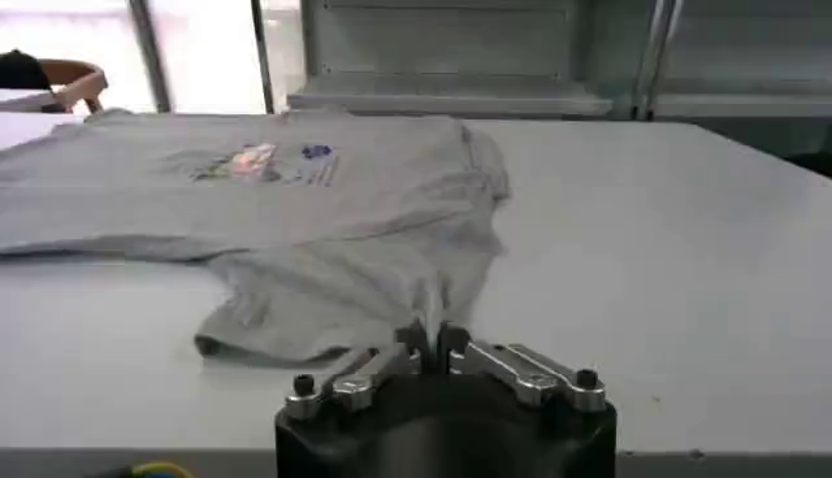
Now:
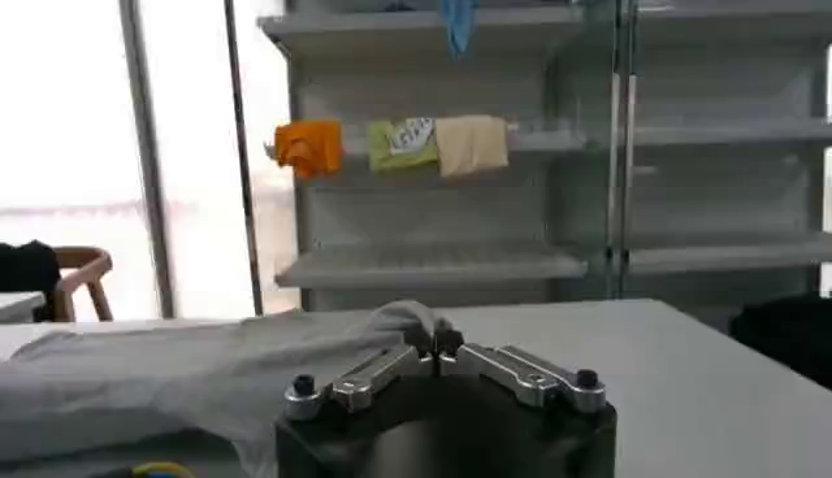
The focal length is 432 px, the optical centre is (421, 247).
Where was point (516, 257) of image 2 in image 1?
[539, 92]
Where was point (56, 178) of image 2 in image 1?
out of view
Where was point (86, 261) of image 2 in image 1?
[78, 76]
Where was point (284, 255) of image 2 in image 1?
[291, 77]
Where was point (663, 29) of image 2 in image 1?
out of view
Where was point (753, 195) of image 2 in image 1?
[804, 41]
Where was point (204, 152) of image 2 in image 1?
out of view
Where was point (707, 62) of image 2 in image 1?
out of view
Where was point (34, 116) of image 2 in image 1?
out of view
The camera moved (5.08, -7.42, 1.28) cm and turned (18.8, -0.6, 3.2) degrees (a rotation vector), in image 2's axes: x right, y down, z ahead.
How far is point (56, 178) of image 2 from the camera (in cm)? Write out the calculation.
Match in image 1: out of view, so can't triangulate
Estimated depth ≈ 184.9 cm
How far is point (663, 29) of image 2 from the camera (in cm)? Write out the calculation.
Match in image 1: out of view, so can't triangulate
Estimated depth ≈ 128.3 cm
